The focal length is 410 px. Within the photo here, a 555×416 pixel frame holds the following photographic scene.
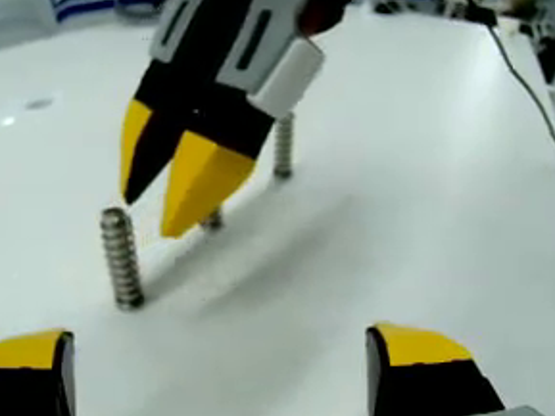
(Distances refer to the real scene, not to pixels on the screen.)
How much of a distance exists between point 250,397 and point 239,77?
0.135 metres

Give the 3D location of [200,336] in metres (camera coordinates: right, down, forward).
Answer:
(-0.036, 0.065, 0.193)

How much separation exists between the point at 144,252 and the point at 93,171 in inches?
4.79

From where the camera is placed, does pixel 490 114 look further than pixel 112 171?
Yes

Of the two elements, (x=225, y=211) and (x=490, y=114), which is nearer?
(x=225, y=211)

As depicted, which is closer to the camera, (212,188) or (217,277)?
(212,188)

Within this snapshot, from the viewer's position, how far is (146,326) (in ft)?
0.634

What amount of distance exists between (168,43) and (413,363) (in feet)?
0.540

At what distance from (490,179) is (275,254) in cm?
22.4

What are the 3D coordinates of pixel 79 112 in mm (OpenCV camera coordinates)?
(-234, -110, 433)

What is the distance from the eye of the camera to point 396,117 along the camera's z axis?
0.455 metres

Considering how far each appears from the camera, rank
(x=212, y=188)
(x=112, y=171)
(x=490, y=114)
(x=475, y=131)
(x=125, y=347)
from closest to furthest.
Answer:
1. (x=212, y=188)
2. (x=125, y=347)
3. (x=112, y=171)
4. (x=475, y=131)
5. (x=490, y=114)

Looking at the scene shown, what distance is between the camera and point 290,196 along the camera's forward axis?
0.305m

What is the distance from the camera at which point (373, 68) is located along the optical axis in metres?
0.660

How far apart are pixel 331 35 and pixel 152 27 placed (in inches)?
19.35

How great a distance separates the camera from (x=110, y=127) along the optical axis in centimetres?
39.9

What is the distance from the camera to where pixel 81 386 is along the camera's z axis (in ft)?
0.519

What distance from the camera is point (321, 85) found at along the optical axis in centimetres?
55.3

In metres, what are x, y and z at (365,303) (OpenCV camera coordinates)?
(0.049, 0.053, 0.217)

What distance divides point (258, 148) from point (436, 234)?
171 mm

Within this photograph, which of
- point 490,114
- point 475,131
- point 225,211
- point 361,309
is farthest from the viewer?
point 490,114

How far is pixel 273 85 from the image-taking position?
14.1 centimetres

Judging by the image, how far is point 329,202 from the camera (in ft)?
0.986
